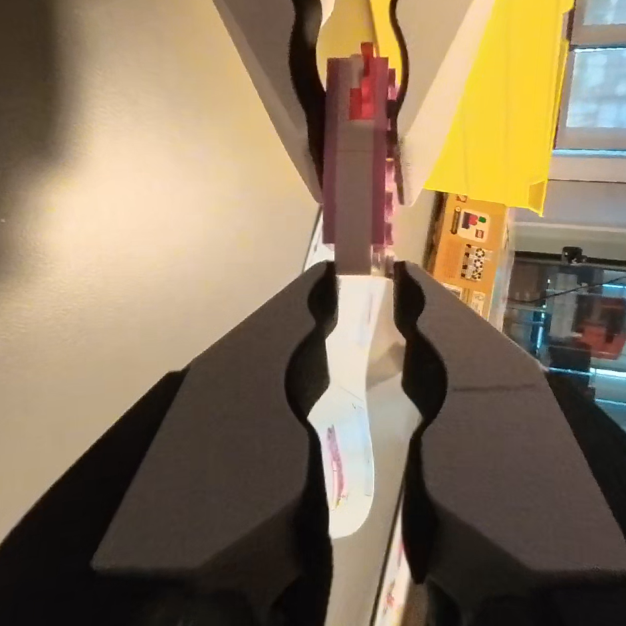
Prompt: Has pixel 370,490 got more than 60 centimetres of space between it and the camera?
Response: no

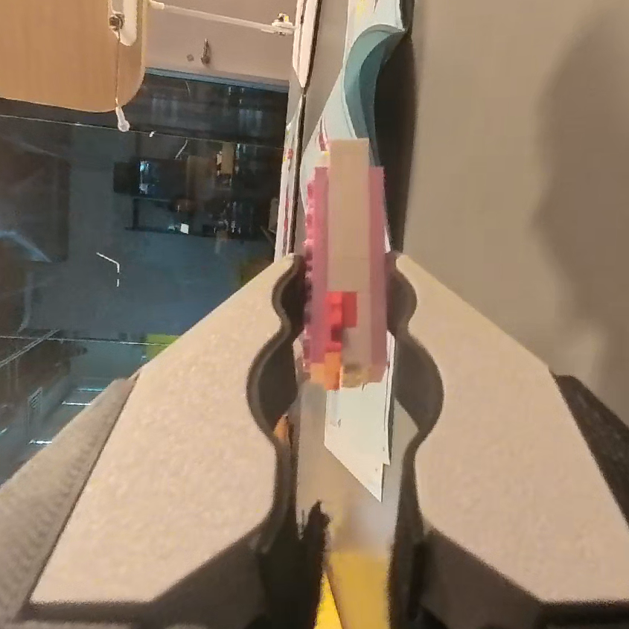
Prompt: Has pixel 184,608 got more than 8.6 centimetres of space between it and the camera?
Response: no

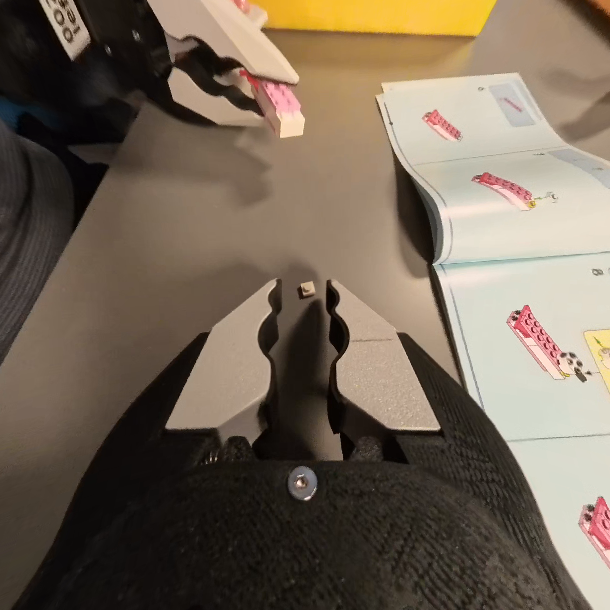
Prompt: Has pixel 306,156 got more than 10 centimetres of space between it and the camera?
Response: yes

